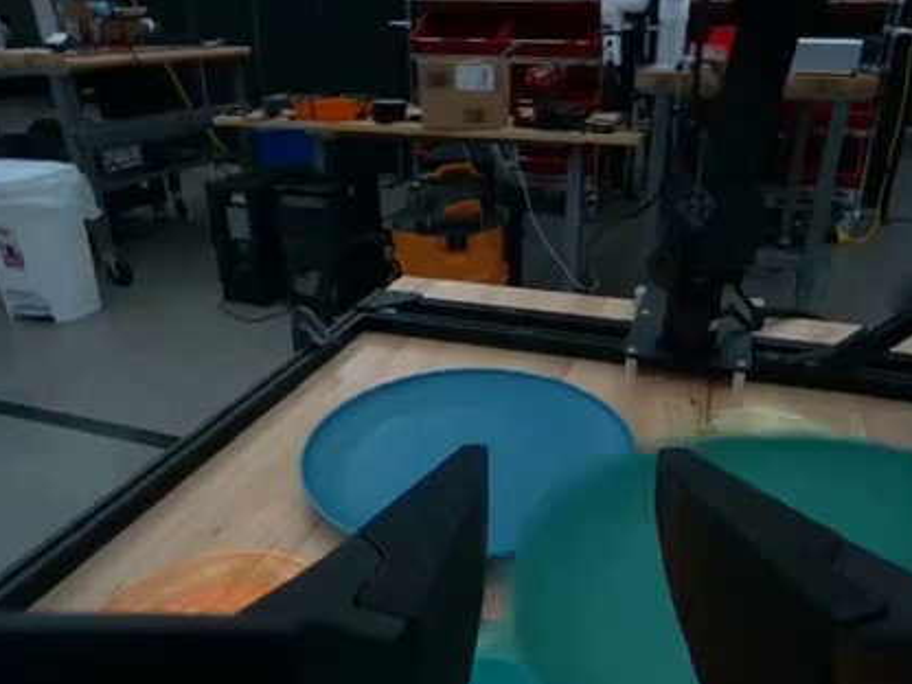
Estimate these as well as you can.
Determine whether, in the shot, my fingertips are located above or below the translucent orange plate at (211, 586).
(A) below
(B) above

(B)

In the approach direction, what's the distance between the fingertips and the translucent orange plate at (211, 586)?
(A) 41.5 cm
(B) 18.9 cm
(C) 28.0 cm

(C)

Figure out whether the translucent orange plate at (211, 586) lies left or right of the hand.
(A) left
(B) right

(A)

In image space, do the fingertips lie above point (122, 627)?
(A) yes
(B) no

(A)

